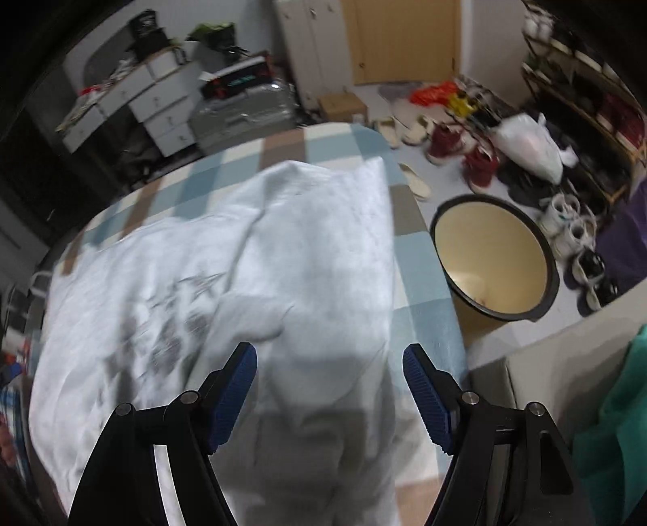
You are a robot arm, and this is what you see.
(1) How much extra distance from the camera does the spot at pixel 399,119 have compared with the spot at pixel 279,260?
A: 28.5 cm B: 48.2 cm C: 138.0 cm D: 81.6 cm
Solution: D: 81.6 cm
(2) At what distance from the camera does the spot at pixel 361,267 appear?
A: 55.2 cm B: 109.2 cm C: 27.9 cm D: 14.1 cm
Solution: D: 14.1 cm
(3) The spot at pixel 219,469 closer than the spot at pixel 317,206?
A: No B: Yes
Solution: B: Yes
